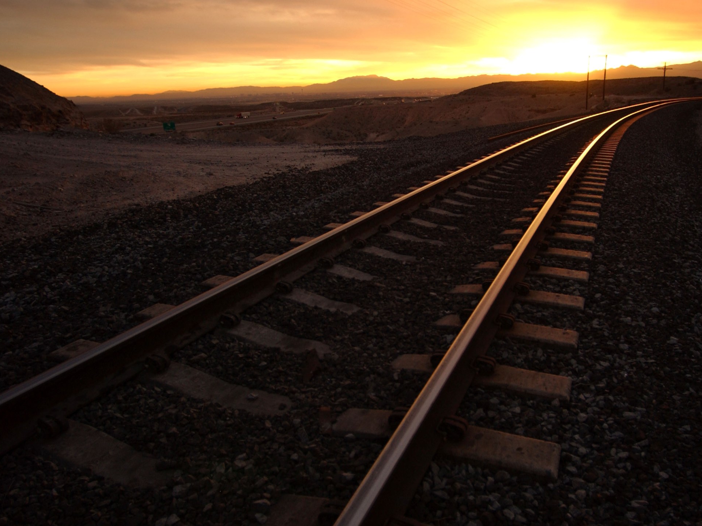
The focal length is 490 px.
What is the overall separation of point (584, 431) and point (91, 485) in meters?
2.44

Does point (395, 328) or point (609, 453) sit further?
point (395, 328)

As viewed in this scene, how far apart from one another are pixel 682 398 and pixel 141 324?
340 cm

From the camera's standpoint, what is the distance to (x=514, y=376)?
9.53ft

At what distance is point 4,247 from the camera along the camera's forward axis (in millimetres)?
5976

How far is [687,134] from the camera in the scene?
53.1ft

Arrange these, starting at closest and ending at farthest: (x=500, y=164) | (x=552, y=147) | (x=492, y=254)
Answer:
(x=492, y=254) → (x=500, y=164) → (x=552, y=147)

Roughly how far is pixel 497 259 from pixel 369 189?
3.67m

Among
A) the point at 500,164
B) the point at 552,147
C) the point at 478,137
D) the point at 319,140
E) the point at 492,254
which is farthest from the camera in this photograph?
the point at 319,140

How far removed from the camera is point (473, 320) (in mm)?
3261

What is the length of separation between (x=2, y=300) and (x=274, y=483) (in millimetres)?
3432

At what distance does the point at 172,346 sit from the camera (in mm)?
3453

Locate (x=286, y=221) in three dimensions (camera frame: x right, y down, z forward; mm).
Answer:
(-823, -532, 6435)

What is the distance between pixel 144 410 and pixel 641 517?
8.51 feet

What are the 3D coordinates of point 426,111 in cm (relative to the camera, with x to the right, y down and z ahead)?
(978, -1956, 6256)

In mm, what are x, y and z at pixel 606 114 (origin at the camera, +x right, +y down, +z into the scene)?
(14139, -8242, 26059)

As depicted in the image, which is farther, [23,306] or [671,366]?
[23,306]

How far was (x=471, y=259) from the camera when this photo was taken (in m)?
5.04

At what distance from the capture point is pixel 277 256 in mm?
4852

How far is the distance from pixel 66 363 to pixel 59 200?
19.1ft

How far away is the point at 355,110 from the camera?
6475cm

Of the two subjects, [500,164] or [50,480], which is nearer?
[50,480]

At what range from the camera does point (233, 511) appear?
2.23 meters
